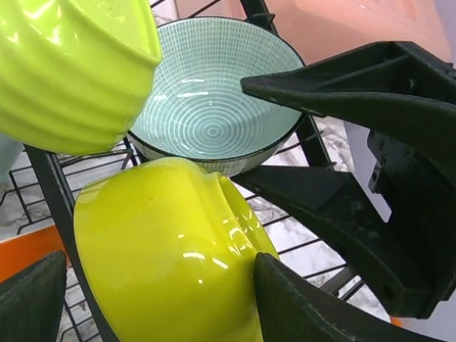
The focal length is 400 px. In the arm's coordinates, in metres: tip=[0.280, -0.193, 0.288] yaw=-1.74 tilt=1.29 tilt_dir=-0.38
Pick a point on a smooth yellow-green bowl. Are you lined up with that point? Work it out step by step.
Smooth yellow-green bowl: at (174, 266)
Going straight down, the gripper lands at: (159, 261)
Gap right in the image: about -0.002 m
Gap up in the image: about -0.003 m
Image right, in the arm's axes = (cos(yaw), sin(yaw)) = (cos(-1.74), sin(-1.74)) = (-0.168, -0.986)
Image up, in the arm's axes = (-sin(yaw), cos(yaw)) = (0.986, -0.168)
Move = gap right * image right + gap up * image up = -0.002 * (-0.168, -0.986) + (-0.003) * (0.986, -0.168) = (-0.003, 0.002) m
Target = tip + move = (0.280, -0.193) + (-0.003, 0.002) = (0.277, -0.191) m
Length of the move = sqrt((-0.003)^2 + 0.002^2) = 0.004 m
Lined up (within 0.02 m)? 0.004 < 0.02, so yes
